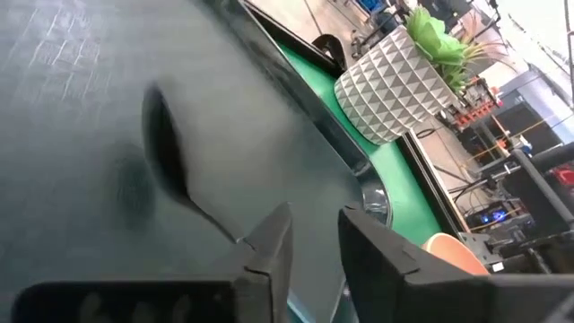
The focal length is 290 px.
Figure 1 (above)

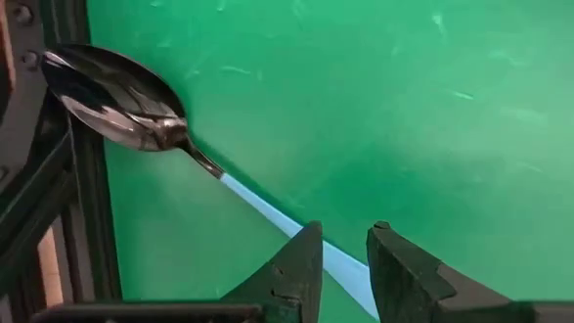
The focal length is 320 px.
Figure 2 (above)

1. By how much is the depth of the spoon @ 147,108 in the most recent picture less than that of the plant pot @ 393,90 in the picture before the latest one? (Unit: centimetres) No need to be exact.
24 centimeters
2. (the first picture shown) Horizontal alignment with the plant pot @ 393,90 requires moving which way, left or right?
right
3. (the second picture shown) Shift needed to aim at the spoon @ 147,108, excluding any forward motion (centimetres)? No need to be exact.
left by 9 centimeters, then up by 4 centimeters
